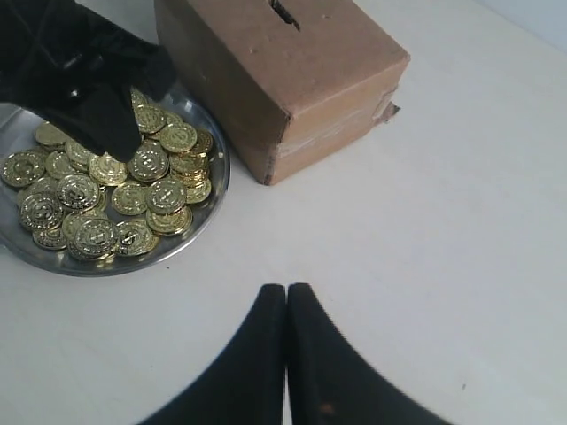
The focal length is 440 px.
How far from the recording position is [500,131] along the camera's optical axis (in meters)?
0.488

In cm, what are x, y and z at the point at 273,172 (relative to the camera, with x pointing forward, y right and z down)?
(38.1, -0.7, -2.1)

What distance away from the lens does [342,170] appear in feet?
1.400

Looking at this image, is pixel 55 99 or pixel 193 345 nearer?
pixel 55 99

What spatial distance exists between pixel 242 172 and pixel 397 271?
166 millimetres

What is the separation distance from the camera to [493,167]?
460mm

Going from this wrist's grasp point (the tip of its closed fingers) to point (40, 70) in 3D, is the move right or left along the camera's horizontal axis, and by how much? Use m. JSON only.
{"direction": "left", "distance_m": 0.128}

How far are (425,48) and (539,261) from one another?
28.1cm

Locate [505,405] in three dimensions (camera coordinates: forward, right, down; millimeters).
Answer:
(342, 174, 162)

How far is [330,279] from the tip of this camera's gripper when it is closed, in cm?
25.5

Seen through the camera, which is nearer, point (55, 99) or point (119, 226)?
point (55, 99)

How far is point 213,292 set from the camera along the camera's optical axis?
34.8 cm

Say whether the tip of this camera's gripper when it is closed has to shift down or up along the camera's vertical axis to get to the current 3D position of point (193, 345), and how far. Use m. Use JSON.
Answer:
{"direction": "down", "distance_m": 0.078}

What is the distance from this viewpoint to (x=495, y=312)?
379 millimetres

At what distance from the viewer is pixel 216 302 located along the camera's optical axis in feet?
1.131

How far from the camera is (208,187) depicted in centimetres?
38.0

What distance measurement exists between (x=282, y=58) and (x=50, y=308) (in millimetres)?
255

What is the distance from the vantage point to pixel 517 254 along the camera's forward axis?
412mm

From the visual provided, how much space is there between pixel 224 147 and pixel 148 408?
21.7 centimetres

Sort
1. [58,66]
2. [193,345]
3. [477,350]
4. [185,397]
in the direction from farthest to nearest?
[477,350] → [193,345] → [58,66] → [185,397]

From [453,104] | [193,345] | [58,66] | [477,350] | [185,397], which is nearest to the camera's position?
[185,397]

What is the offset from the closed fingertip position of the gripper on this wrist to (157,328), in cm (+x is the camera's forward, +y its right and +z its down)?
(20.9, -9.5, 6.5)

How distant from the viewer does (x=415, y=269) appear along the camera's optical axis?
0.387 m

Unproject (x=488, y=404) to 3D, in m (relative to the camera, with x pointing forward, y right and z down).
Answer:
(0.340, 0.160, 0.161)

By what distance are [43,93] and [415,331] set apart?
0.315 m

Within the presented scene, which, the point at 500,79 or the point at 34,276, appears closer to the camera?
the point at 34,276

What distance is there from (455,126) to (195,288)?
12.91 inches
